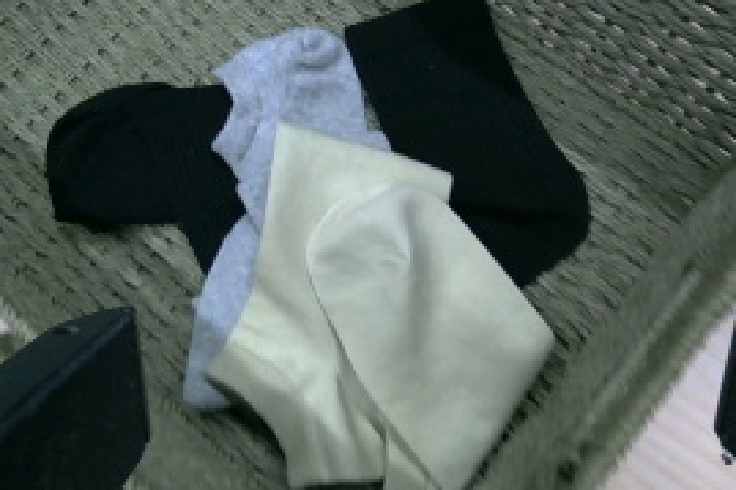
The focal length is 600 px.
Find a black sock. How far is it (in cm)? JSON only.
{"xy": [455, 110], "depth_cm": 28.9}
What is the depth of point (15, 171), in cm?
29.4
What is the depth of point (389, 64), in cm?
29.5
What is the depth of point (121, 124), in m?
0.286
